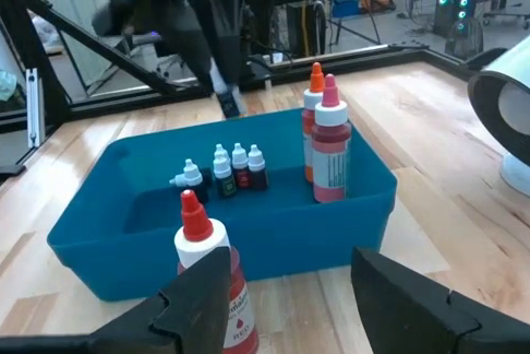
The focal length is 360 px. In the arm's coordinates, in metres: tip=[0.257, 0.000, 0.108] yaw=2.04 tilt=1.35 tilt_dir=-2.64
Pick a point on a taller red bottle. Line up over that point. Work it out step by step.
Taller red bottle: pixel (241, 322)
Spot straight below the gripper: below the picture
Offset right in the picture ≈ -0.030 m
Offset up in the picture ≈ 0.051 m
Picture right, in the arm's axes = (cos(yaw), sin(yaw)) = (cos(2.04), sin(2.04)) = (-0.452, 0.892)
Picture up, in the arm's axes = (-sin(yaw), cos(yaw)) = (-0.892, -0.452)
Move = offset right × picture right + offset up × picture up = -0.030 × (-0.452, 0.892) + 0.051 × (-0.892, -0.452) = (-0.032, -0.050) m
Target = tip + move = (0.257, 0.000) + (-0.032, -0.050) = (0.225, -0.050) m
Distance to move = √((-0.032)² + (-0.050)²) = 0.059 m
Already lined up (within 0.02 m)? 0.059 ≥ 0.02, so no
